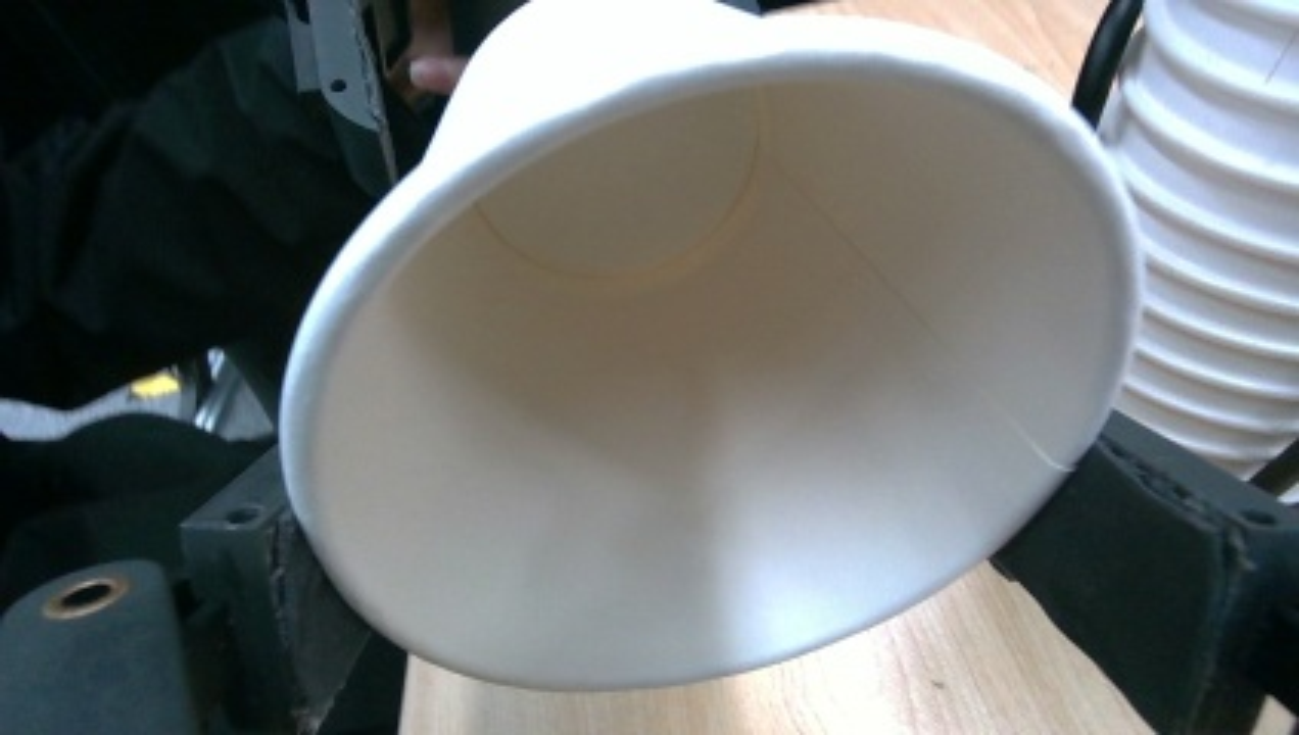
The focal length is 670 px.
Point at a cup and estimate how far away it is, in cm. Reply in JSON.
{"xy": [690, 381], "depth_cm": 10.3}
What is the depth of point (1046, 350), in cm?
6.8
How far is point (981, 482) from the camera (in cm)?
7.8
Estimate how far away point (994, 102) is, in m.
0.050
